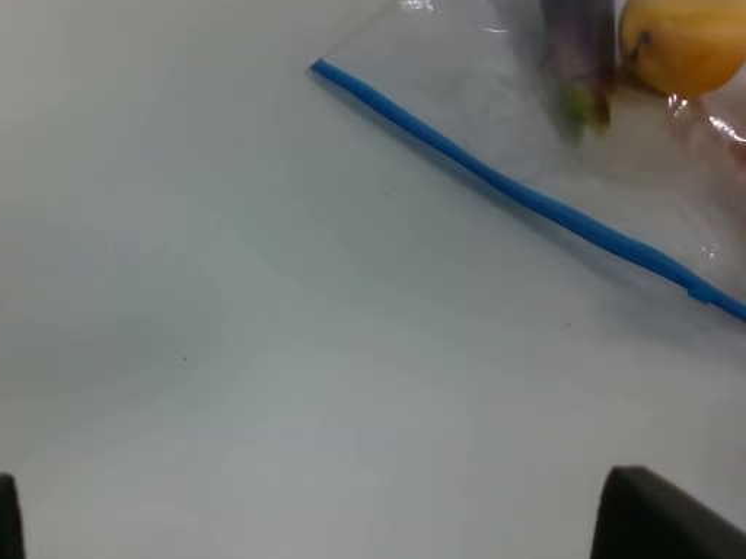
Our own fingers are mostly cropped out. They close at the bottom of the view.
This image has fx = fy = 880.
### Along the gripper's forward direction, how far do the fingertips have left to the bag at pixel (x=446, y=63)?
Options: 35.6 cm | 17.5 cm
35.6 cm

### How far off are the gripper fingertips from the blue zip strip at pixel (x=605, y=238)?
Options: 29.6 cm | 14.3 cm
29.6 cm

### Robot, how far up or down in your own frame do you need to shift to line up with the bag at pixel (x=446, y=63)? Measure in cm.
Up 1.8 cm

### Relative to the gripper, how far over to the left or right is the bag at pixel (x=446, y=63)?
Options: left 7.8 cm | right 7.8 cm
right 7.8 cm

